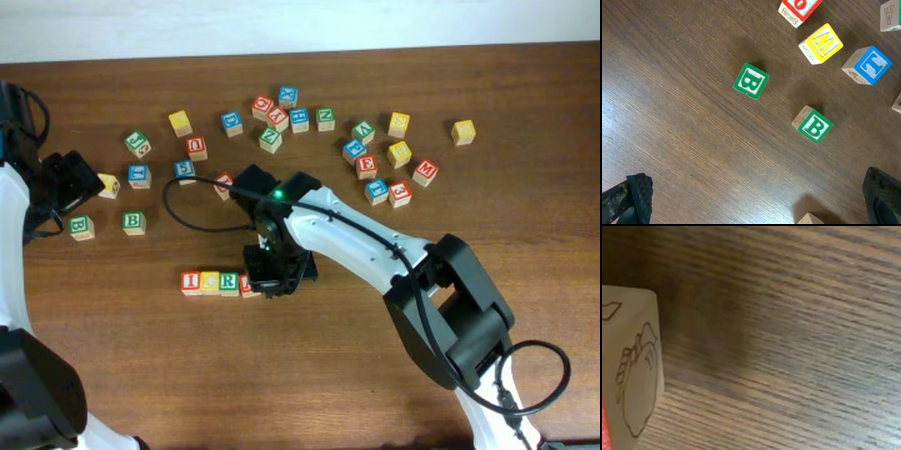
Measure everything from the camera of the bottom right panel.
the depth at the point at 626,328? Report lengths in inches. ~3.2 in
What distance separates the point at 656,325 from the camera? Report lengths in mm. ~94 mm
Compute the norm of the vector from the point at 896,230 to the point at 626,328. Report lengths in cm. ~5.2 cm
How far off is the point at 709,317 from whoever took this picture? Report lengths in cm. ~9.5 cm
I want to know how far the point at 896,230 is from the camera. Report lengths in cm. ~8.0 cm
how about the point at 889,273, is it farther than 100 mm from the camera no
